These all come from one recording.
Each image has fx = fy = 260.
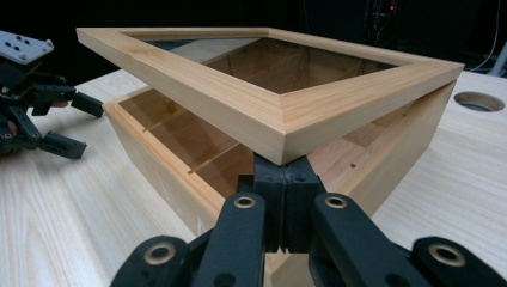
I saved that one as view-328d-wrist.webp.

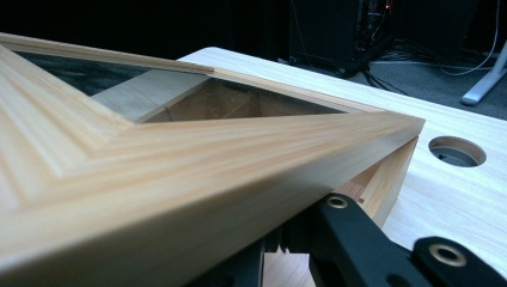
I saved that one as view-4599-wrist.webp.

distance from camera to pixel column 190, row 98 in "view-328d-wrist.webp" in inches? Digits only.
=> 4.7
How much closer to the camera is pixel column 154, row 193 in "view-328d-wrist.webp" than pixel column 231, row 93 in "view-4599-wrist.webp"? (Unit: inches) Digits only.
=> 2.0
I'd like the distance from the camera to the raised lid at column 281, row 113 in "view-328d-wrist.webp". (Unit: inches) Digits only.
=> 3.5
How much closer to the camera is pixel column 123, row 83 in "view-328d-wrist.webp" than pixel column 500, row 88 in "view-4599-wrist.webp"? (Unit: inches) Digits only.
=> 39.9
